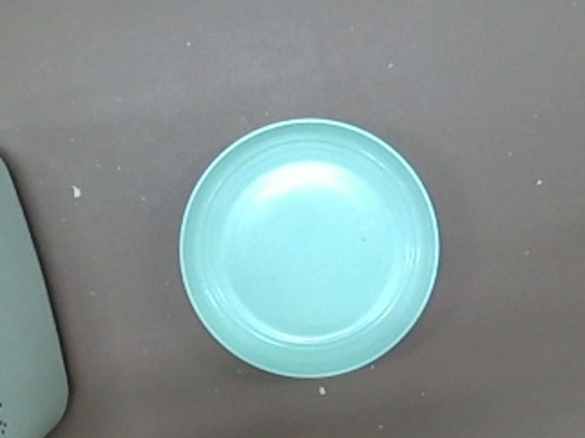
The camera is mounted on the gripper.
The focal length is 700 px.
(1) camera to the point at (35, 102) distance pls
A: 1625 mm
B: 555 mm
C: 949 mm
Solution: B: 555 mm
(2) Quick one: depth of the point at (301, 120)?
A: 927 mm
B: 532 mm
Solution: B: 532 mm
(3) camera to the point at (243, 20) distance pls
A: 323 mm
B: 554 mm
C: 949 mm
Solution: B: 554 mm
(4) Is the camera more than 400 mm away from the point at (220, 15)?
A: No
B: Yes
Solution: B: Yes
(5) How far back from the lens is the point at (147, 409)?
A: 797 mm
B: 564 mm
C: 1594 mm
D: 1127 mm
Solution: B: 564 mm
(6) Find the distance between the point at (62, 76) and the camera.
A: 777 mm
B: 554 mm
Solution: B: 554 mm
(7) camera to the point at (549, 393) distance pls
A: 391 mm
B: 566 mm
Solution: B: 566 mm
